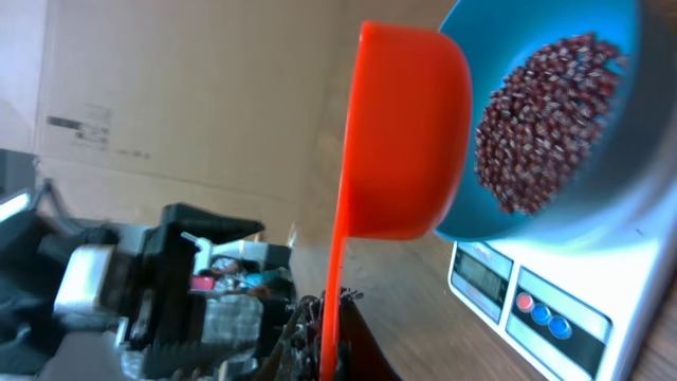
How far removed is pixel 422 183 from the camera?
94mm

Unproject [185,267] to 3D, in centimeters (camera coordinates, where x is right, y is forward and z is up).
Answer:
(-12.9, 29.5, -6.8)

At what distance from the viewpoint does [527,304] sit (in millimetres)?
236

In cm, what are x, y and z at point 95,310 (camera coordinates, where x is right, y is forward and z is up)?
(-16.0, 22.7, -8.1)

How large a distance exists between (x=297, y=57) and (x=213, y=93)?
23.9cm

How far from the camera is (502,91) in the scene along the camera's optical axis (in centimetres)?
25.0

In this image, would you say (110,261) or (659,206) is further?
(110,261)

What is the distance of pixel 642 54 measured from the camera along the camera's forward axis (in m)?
0.120

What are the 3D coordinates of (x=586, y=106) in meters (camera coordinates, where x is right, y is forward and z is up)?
(0.140, 0.190, 0.046)

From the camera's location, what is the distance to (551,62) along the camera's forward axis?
21.5 cm

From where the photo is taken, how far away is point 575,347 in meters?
0.202

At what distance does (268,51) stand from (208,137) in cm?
27.2

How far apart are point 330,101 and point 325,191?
0.249 m

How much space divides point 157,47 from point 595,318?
0.932 metres

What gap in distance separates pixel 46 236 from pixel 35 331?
0.270 feet

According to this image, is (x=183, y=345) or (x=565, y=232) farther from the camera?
(x=183, y=345)

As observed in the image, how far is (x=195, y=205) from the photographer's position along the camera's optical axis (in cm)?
95.8

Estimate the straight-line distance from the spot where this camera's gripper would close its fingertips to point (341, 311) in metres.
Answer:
0.016

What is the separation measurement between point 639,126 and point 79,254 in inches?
12.23

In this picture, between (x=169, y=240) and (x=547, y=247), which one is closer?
(x=547, y=247)

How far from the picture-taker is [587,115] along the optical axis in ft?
0.616

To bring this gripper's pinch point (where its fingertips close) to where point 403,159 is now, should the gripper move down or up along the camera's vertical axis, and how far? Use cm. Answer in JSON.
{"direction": "up", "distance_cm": 4.3}

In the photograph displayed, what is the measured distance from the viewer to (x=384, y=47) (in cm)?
9.3

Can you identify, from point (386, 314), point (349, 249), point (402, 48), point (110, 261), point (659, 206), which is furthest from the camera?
point (349, 249)

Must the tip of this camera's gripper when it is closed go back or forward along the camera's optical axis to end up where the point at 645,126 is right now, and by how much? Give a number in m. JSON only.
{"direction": "forward", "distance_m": 0.040}

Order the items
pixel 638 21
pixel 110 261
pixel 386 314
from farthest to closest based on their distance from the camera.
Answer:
pixel 386 314, pixel 110 261, pixel 638 21

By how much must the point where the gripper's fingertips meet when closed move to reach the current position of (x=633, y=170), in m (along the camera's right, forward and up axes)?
(0.129, 0.052, 0.043)
